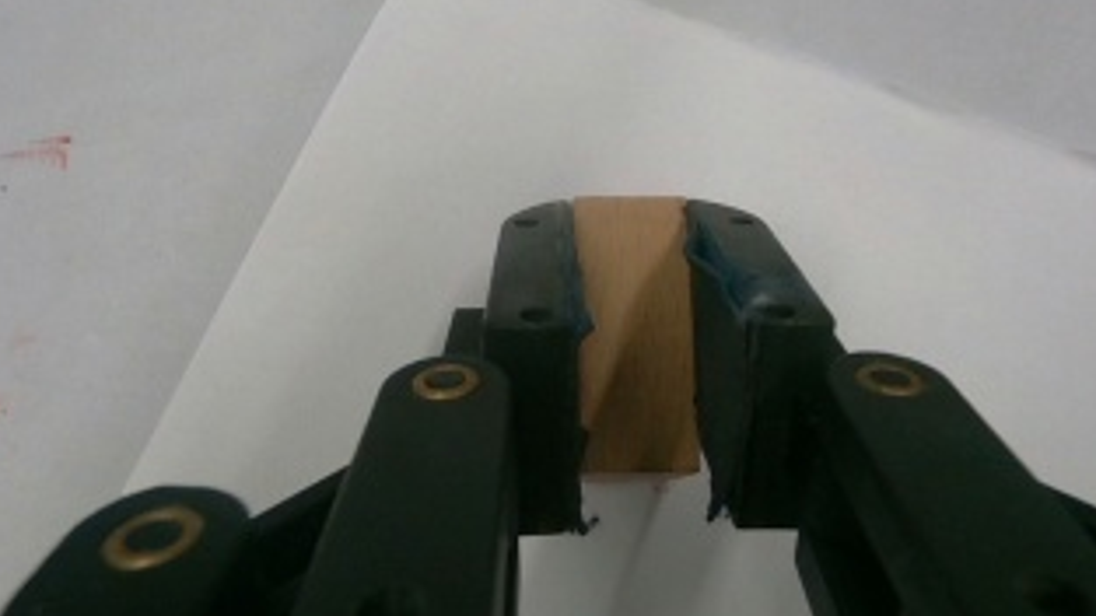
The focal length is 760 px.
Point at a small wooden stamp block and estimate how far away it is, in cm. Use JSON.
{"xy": [639, 337], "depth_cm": 9.6}
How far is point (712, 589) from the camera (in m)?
0.110
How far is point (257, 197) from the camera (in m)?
0.124
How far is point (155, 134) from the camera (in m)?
0.127
